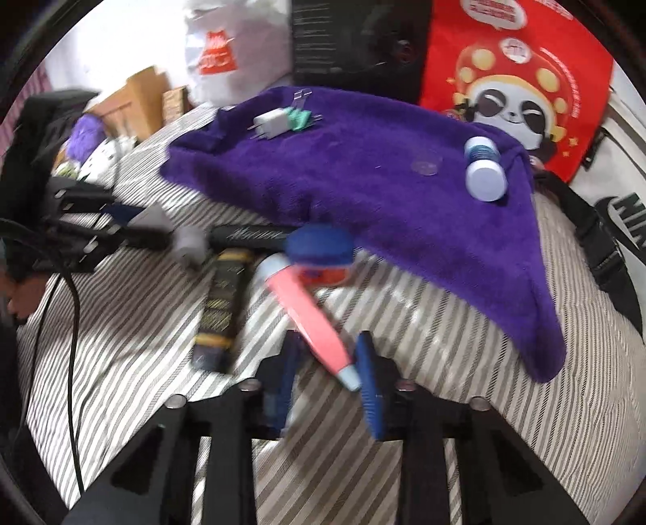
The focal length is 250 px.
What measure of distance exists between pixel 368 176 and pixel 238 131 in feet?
0.570

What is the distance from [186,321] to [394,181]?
18.8 cm

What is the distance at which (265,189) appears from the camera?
0.153m

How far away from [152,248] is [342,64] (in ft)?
1.105

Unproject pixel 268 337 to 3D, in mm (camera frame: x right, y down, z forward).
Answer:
(-32, 35, 128)

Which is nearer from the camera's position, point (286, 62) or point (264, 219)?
point (264, 219)

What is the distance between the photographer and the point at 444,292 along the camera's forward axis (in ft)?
0.457

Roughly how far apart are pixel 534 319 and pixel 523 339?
0.015m

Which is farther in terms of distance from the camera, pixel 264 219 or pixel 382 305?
pixel 264 219

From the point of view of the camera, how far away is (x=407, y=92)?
255mm

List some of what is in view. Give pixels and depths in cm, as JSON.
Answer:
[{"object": "pink tube", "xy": [309, 313], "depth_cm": 12.5}, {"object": "white cap", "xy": [190, 242], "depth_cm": 14.2}, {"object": "black Horizon tube", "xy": [250, 234], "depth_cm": 15.5}, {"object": "black-and-gold tube", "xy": [220, 307], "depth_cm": 12.8}, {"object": "blue-capped jar", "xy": [321, 255], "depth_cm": 11.7}]

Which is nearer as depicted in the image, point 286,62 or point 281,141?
point 281,141

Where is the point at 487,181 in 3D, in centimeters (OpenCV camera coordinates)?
(13.4, -7.7, 16.6)

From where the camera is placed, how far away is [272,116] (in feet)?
0.739

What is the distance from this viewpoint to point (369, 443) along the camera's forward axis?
97mm

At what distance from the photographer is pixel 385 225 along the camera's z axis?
130mm

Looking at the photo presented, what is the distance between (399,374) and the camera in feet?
0.284

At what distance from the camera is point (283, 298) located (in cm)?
13.1
